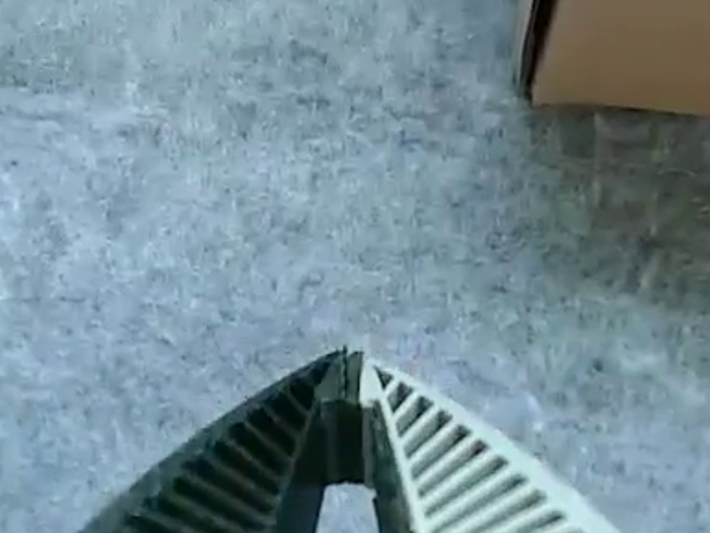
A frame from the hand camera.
Between the surface at (633, 52) and the surface at (410, 117), the one more in the foreground is the surface at (633, 52).
The nearer to the camera, of the surface at (627, 10) and the surface at (391, 48), is the surface at (627, 10).
The depth of the surface at (419, 521) is 9cm.
